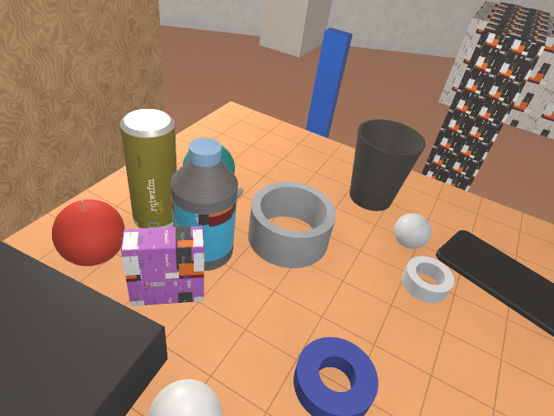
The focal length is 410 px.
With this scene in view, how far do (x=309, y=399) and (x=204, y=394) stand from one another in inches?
3.55

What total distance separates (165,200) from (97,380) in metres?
0.207

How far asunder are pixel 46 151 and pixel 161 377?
0.459 meters

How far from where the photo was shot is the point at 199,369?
36.2cm

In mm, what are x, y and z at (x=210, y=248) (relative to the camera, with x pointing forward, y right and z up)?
(425, -68, -41)

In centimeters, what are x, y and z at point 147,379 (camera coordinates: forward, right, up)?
(34.0, -10.7, -14.1)

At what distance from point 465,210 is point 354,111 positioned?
221.7 centimetres

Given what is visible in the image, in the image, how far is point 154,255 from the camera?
1.182ft

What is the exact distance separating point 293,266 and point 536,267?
30.4 cm

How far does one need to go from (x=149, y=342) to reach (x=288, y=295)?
0.162m

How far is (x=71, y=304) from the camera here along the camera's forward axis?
33.5 centimetres

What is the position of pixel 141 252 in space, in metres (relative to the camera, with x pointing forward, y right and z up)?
(0.355, -0.117, -0.039)

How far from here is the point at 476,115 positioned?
4.549ft

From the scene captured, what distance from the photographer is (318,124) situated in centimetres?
199.3

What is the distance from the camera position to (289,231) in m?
0.439

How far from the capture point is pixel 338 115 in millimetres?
2629

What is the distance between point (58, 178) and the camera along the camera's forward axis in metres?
0.687

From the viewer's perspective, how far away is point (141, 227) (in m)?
0.474
